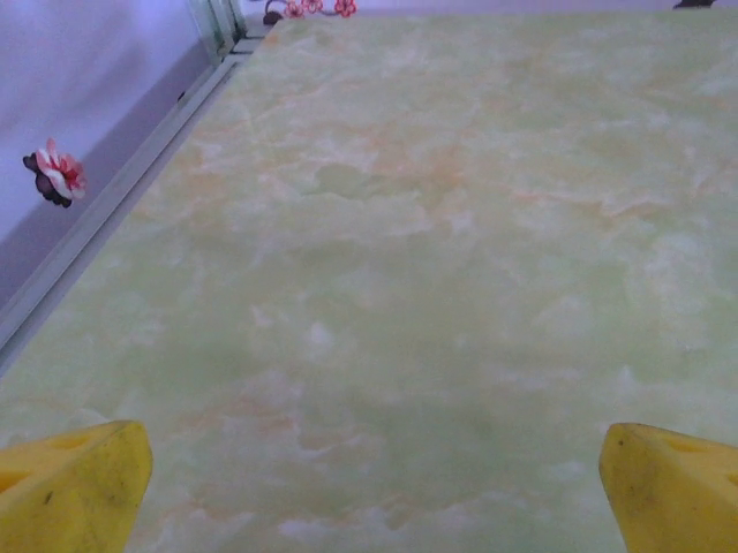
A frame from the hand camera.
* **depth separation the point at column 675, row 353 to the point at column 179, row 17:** 222 mm
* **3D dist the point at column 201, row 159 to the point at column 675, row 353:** 267 mm
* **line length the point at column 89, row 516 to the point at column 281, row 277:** 142 mm
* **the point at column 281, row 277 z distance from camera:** 212 mm
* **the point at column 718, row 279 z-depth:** 183 mm
